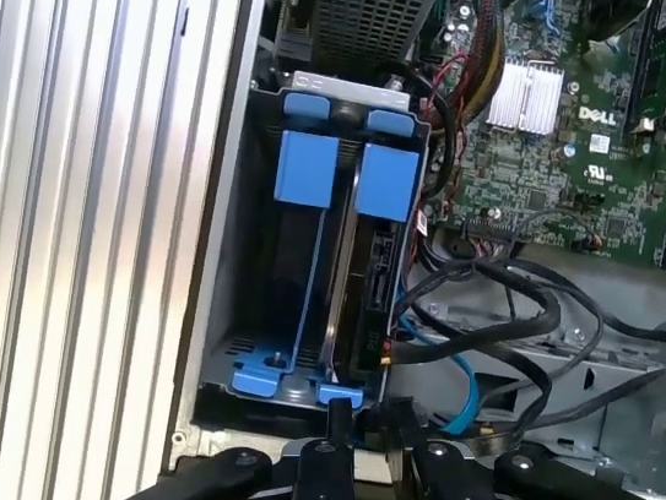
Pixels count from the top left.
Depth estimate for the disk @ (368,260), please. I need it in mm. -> about 189 millimeters
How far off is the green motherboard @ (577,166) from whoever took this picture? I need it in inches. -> about 13.0 inches
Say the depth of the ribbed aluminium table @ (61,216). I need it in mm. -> about 327 millimeters
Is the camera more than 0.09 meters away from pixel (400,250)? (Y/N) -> Y
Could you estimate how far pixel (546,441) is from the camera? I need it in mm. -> about 246 millimeters
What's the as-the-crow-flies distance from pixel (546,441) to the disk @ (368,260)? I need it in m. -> about 0.147 meters
